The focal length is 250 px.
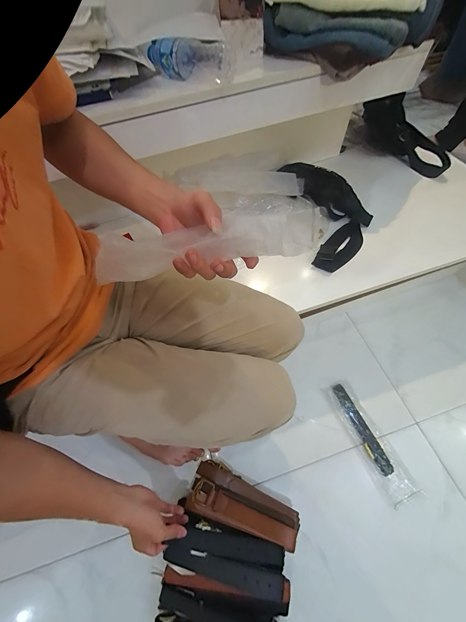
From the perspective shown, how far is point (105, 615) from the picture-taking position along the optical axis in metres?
0.554

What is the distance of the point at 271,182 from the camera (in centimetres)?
70.8

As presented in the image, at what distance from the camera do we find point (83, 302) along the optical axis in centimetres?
38.3

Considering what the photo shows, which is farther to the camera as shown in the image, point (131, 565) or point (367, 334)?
point (367, 334)

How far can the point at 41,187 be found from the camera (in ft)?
0.923

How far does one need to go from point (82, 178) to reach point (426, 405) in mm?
1006

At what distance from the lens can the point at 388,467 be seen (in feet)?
2.166

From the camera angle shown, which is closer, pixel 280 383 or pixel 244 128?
pixel 280 383

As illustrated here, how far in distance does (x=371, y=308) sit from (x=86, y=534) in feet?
3.569

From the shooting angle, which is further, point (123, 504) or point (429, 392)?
point (429, 392)

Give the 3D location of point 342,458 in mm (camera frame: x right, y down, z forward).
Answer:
(304, 411, 689)

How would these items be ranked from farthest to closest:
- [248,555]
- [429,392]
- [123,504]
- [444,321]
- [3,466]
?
[444,321] > [429,392] > [248,555] > [123,504] > [3,466]

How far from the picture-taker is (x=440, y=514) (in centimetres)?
61.9

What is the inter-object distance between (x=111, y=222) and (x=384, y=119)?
3.112 ft

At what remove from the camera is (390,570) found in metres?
0.572

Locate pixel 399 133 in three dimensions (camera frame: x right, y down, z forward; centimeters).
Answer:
(55.6, -59.1, 82.5)

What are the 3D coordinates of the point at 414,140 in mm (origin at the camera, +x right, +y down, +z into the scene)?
(614, -577, 837)

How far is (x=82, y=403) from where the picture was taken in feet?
1.160

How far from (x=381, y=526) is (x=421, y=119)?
220.6 cm

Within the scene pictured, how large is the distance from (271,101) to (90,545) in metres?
1.190

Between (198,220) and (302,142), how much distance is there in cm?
80.7

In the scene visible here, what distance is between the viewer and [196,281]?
1.532ft

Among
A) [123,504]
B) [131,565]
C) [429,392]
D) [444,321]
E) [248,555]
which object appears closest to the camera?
[123,504]
